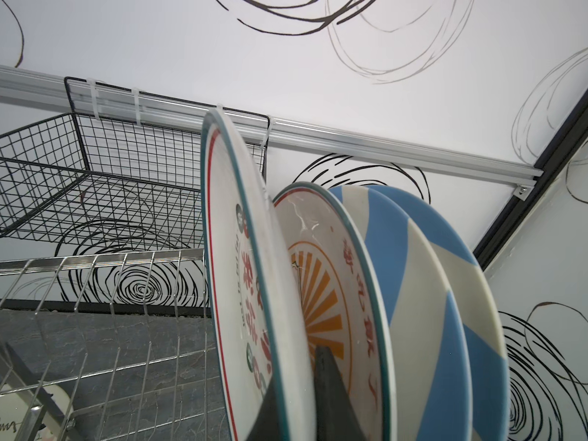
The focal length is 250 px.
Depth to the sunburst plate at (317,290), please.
14.7 cm
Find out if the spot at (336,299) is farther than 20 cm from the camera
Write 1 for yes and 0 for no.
0
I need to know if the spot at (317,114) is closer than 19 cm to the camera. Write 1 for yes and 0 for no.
0
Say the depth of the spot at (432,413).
10.0 cm
